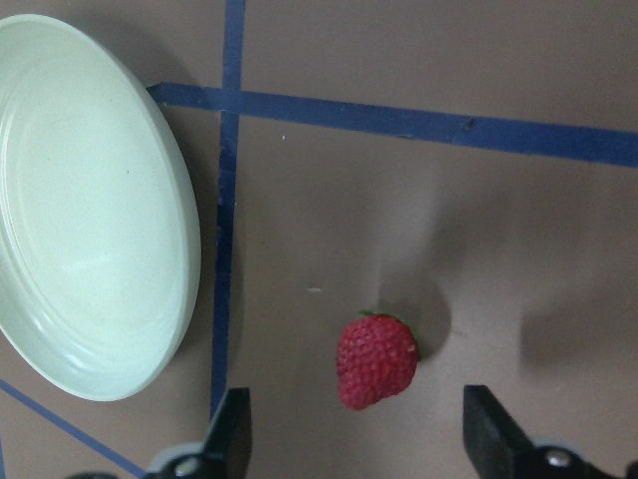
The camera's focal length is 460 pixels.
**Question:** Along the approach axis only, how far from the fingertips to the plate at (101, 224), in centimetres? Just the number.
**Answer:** 9.5

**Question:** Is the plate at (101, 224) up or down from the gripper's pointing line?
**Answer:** up

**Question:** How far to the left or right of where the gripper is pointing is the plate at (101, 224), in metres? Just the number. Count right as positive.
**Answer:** -0.132

